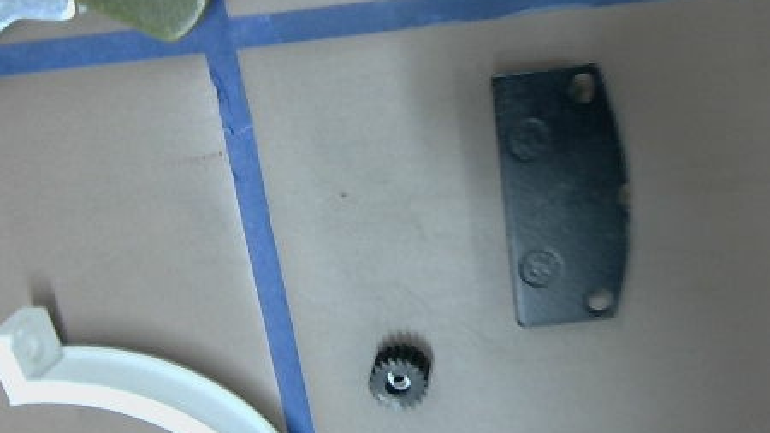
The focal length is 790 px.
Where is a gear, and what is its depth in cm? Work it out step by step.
Pixel: (402, 365)
Endpoints: (392, 406), (407, 344)
Apparent size = sqrt((407 - 392)^2 + (406 - 344)^2) = 64 px
True size ≈ 2.3 cm
Depth = focal length * true size / apparent size = 790 * 2.3 / 64 = 28.4 cm
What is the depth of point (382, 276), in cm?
28.0
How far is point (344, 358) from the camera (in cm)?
29.0
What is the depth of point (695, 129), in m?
0.263
